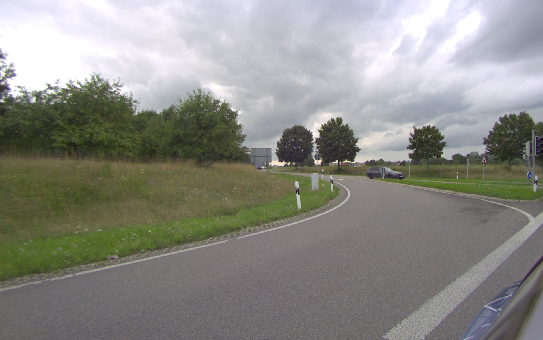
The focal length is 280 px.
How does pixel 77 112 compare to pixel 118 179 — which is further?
pixel 77 112

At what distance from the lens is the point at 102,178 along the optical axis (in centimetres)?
1170

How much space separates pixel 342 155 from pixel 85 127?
4396 centimetres

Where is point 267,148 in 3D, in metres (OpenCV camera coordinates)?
(-0.09, -2.66, 43.66)

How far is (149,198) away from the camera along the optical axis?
1146 cm

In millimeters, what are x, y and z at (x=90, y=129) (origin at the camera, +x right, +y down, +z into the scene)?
(-10691, -2192, 16936)

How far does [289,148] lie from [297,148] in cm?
212

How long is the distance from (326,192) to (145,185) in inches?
349

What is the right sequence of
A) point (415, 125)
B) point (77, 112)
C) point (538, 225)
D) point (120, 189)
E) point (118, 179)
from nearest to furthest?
point (538, 225)
point (120, 189)
point (118, 179)
point (77, 112)
point (415, 125)

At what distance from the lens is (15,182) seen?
9006 mm

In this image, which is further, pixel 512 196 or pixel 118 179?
pixel 512 196

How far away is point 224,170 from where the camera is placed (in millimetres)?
20791

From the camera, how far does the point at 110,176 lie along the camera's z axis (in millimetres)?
12257

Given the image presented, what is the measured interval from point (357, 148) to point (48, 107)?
4824 cm

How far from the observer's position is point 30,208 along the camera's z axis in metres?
8.04

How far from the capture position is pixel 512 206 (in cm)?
1056

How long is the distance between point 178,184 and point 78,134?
25.4 ft

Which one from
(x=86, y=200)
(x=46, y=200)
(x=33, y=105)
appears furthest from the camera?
(x=33, y=105)

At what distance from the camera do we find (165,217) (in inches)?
380

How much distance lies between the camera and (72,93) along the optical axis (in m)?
17.3

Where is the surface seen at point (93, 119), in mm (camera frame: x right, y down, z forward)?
(-11661, -3062, 18801)

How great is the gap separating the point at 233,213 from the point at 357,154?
46.6m
